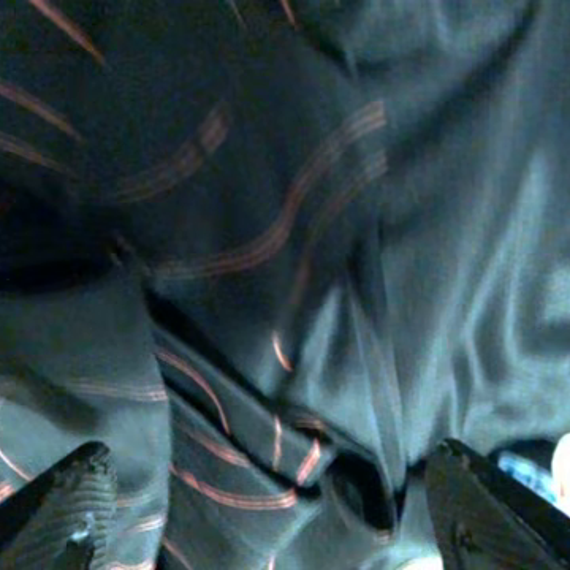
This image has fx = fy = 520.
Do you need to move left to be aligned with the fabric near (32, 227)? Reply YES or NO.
YES
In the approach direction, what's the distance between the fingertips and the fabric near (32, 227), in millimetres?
27mm
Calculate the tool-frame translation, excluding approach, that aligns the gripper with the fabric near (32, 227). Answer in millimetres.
48mm left, then 37mm up
